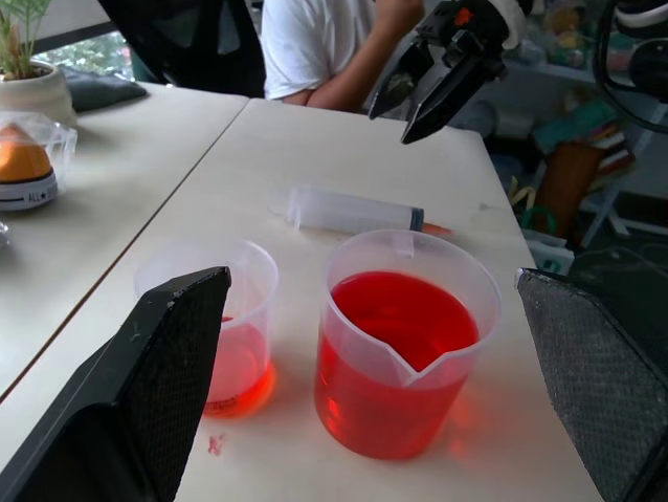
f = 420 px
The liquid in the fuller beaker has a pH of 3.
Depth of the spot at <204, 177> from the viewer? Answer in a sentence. The distance between the lens and the spot at <204, 177> is 18.4 inches.
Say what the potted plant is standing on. The potted plant is standing on the white table.
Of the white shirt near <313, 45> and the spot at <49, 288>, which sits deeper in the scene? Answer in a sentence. Out of the white shirt near <313, 45> and the spot at <49, 288>, the one further from the camera is the white shirt near <313, 45>.
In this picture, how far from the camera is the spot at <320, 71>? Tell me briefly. The spot at <320, 71> is at a depth of 34.0 inches.
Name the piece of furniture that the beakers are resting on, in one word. Table
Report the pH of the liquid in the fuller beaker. The liquid in the fuller beaker has a pH of 3.
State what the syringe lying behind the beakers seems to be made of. The syringe seems to be made of translucent plastic.
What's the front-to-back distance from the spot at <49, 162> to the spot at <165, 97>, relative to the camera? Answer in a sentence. The depth of the spot at <165, 97> exceeds that of the spot at <49, 162> by 10.5 inches.
